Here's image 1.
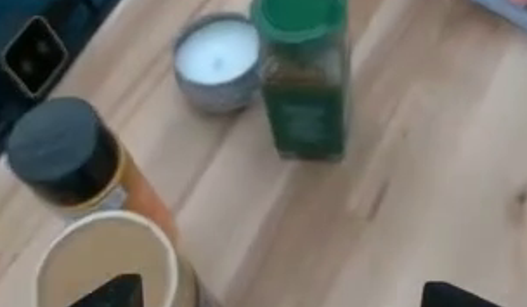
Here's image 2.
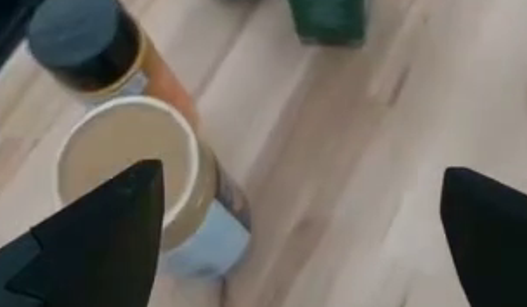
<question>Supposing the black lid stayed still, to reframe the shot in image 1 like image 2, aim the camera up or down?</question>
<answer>Down</answer>
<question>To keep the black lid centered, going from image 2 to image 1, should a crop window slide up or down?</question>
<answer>Down</answer>
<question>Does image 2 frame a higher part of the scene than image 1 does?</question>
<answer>No</answer>
